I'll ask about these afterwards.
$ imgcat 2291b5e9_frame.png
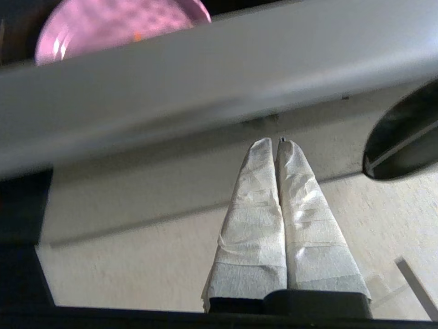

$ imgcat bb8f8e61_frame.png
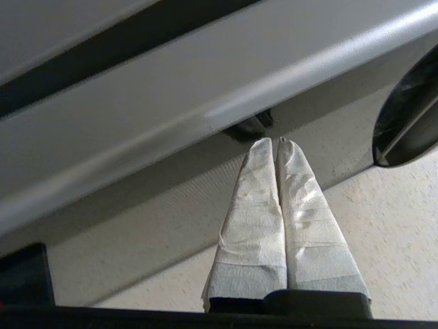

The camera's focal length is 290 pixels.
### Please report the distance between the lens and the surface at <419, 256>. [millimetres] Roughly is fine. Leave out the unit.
304

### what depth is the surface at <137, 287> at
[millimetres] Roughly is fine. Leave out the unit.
353

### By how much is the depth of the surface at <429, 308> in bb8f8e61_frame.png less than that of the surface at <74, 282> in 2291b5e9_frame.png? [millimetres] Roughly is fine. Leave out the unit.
84

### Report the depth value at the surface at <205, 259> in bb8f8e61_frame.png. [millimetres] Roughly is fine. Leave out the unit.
346

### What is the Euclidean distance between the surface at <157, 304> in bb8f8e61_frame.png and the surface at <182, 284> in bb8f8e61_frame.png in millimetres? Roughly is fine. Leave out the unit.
36

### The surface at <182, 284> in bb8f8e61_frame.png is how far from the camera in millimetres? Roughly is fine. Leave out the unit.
343

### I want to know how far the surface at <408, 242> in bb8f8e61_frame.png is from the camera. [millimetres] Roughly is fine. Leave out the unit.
311

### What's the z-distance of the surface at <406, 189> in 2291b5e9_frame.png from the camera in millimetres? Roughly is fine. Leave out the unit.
337

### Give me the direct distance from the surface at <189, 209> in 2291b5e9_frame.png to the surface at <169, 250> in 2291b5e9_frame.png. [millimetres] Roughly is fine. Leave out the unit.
54

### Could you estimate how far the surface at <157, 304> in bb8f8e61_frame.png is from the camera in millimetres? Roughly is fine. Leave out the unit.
342

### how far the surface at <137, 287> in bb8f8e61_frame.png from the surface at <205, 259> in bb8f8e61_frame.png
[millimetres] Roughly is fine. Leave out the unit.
87

